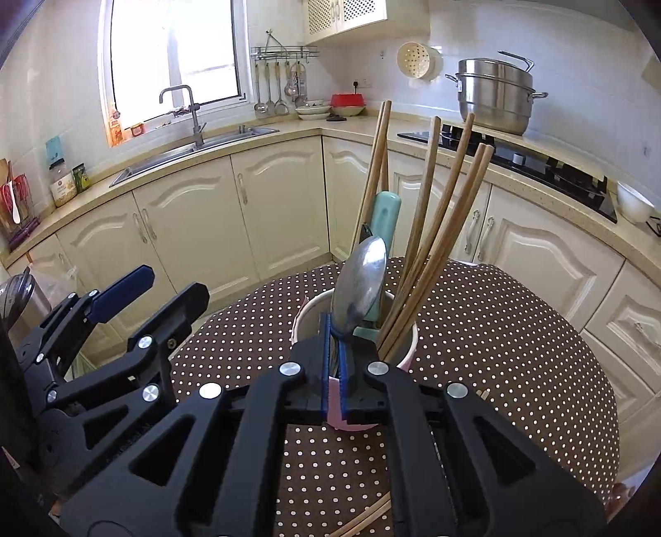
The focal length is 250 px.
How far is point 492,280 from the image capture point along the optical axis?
32.2 centimetres

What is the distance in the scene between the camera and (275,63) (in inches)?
47.21

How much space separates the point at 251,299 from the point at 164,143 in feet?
4.361

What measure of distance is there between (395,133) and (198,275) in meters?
1.015

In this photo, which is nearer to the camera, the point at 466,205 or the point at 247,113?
the point at 466,205

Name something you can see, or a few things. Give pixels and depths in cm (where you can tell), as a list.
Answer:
- mint-green handle (386,215): 15.7 cm
- pink cup (407,359): 13.1 cm
- metal spoon (360,281)
- polka-dot bench (517,330): 24.8 cm
- cup stand wooden chopsticks (438,215)

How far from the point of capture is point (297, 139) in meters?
1.011

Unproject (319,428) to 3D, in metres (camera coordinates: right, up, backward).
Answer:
(-0.010, -0.152, -0.186)

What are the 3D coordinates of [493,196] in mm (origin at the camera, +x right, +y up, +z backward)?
(397, 147, -526)

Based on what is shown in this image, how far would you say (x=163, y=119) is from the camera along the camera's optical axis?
3.508 ft

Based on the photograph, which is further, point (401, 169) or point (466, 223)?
point (401, 169)

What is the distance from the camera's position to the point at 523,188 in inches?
17.48

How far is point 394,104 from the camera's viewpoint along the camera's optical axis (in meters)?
1.273

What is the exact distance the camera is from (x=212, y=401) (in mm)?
61

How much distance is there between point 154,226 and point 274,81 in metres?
1.102

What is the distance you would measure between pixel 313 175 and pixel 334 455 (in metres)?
1.118

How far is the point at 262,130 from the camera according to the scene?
1134 millimetres

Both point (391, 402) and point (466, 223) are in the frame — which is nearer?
point (391, 402)
